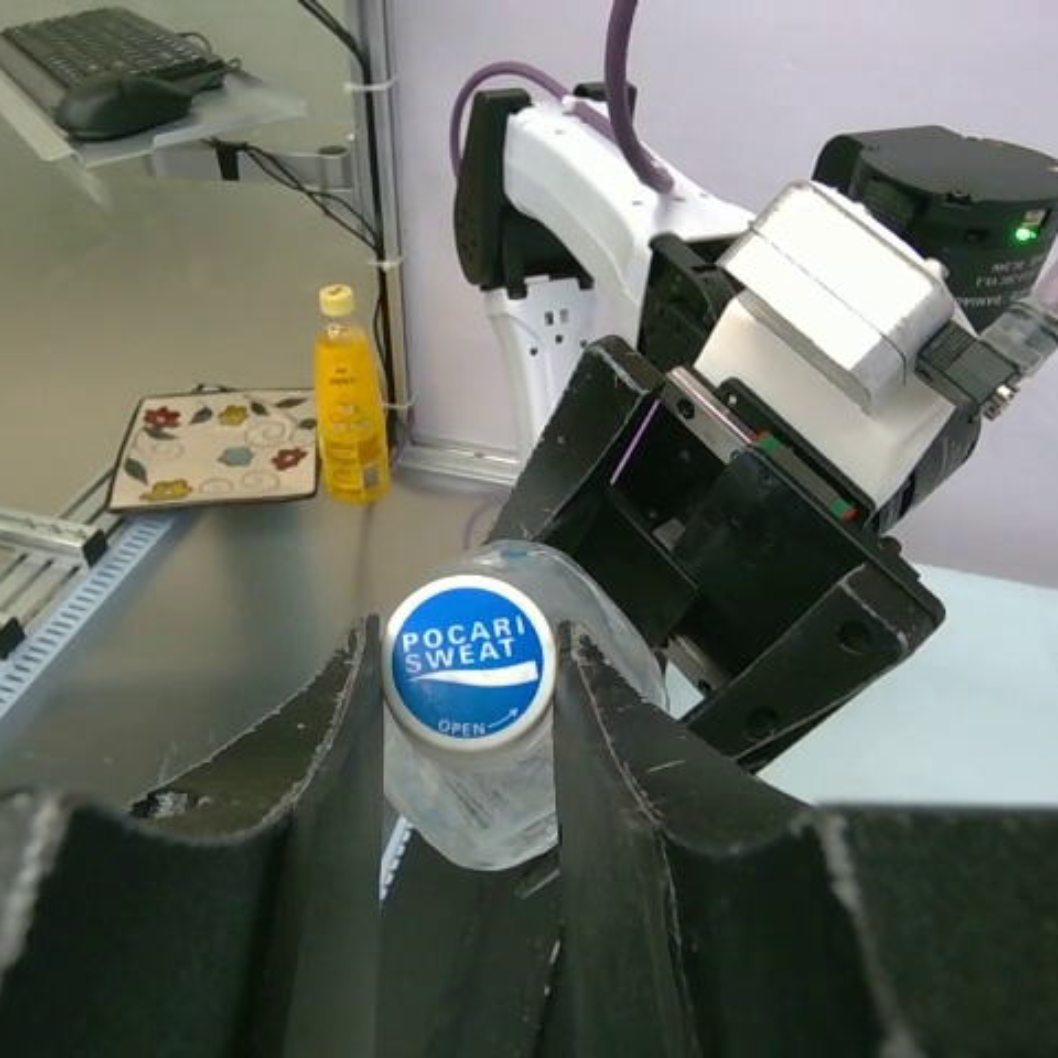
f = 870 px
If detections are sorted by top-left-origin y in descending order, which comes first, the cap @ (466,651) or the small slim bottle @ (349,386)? the cap
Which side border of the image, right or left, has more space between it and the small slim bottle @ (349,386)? right
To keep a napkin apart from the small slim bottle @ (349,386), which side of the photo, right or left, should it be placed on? right
